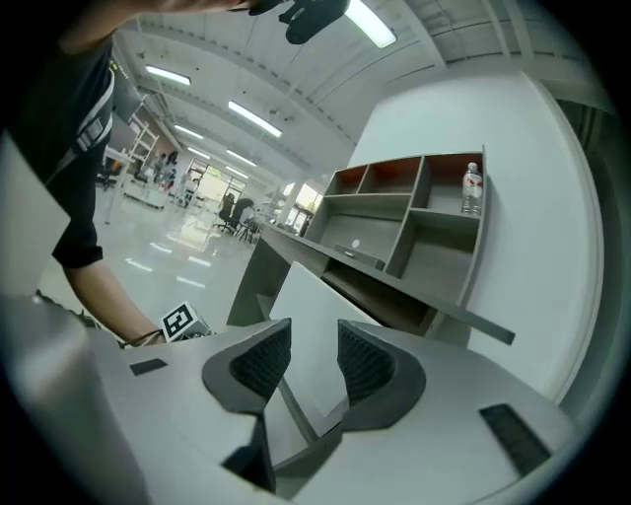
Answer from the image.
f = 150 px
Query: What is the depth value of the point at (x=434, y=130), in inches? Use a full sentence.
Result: The z-distance from the camera to the point at (x=434, y=130) is 23 in.
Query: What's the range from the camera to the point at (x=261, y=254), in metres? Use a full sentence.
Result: The point at (x=261, y=254) lies at roughly 0.84 m from the camera.
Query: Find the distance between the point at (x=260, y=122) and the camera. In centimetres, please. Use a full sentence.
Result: The camera is separated from the point at (x=260, y=122) by 223 cm.
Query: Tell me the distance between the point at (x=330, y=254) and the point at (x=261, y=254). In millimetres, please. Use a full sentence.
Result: The distance from the point at (x=330, y=254) to the point at (x=261, y=254) is 683 mm.
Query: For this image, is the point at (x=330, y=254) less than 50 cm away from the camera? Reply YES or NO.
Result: YES.
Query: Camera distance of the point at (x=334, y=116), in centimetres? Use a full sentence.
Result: The point at (x=334, y=116) lies at roughly 203 cm from the camera.
